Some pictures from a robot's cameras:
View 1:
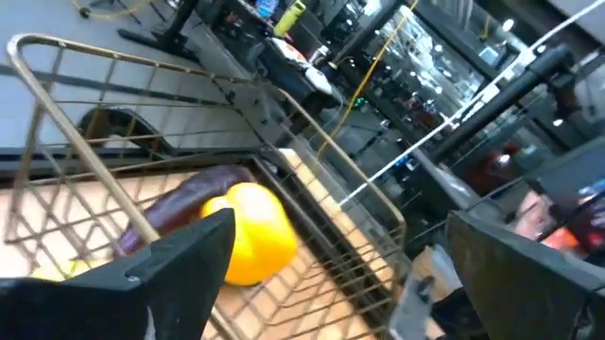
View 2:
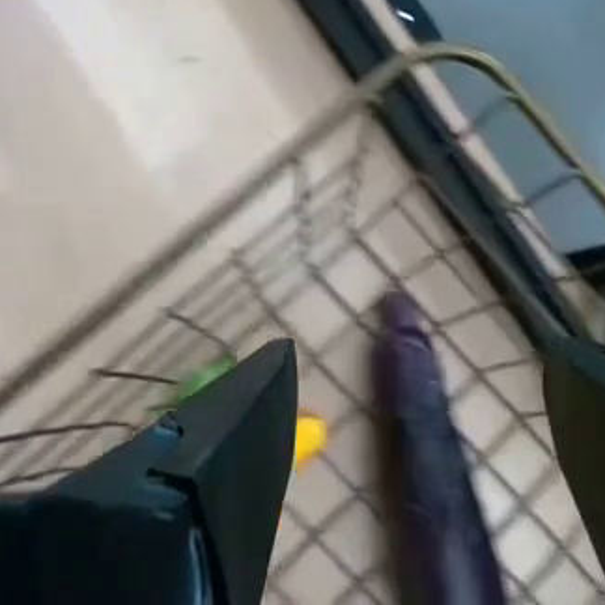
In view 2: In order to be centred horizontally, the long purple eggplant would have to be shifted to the left.
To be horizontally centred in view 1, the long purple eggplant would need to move right.
